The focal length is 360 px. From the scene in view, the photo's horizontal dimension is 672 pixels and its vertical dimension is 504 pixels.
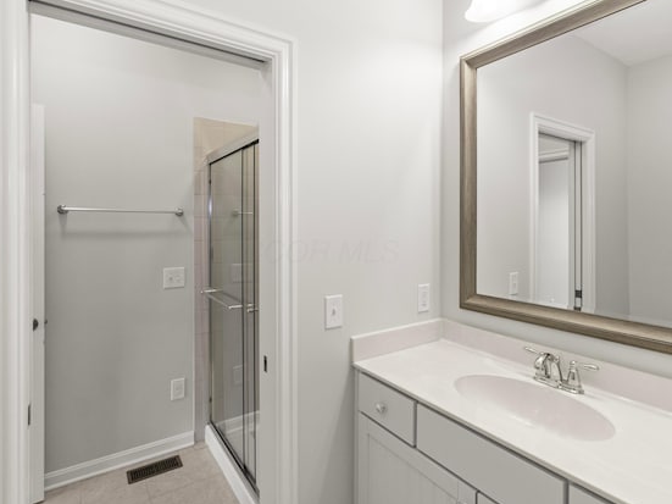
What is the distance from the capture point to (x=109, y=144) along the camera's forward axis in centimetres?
195

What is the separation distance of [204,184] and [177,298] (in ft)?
2.39

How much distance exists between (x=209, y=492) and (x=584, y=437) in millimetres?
1738

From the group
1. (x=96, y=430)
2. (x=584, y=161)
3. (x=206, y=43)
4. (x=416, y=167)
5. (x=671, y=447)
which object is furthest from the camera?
(x=96, y=430)

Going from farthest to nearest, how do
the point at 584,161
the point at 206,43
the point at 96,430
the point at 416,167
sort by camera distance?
the point at 96,430
the point at 416,167
the point at 584,161
the point at 206,43

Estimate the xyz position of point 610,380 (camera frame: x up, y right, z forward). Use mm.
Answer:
(-397, 848, 1158)

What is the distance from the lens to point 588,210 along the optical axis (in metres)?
1.30

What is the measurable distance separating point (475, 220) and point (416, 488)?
102cm

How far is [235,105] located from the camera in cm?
238

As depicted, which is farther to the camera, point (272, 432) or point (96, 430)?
point (96, 430)

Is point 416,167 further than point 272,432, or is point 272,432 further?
point 416,167

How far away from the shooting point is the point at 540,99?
141 centimetres

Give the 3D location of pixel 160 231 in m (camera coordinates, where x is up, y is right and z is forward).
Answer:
(0.12, -1.05, 2.12)

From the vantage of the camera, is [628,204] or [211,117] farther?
[211,117]

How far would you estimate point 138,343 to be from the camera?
2.07m

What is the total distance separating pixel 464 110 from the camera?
5.09 ft

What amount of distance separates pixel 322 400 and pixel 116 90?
77.8 inches

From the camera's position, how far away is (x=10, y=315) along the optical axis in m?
0.81

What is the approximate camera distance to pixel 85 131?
6.17 feet

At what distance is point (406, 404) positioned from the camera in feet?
3.76

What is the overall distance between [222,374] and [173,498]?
632mm

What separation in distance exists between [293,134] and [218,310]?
1317 millimetres

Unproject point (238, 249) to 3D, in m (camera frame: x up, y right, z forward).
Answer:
(0.01, -0.52, 1.91)
